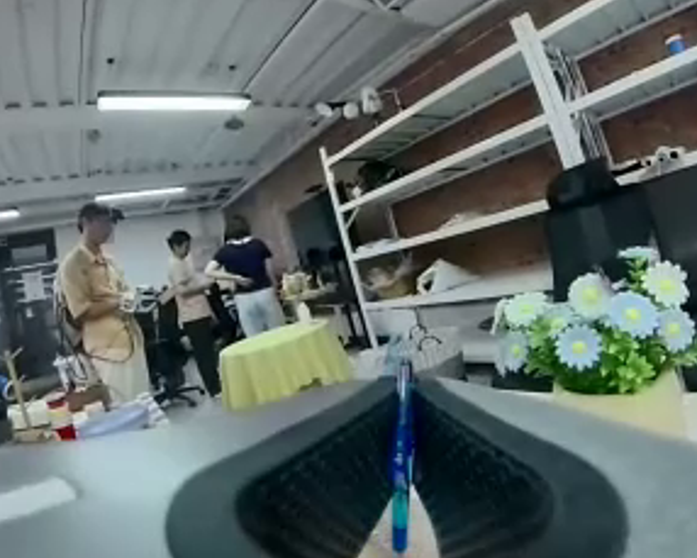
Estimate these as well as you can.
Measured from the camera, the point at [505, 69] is 1.8 meters away.
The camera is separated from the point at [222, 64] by 2.8 meters.
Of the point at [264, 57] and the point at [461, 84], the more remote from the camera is the point at [264, 57].
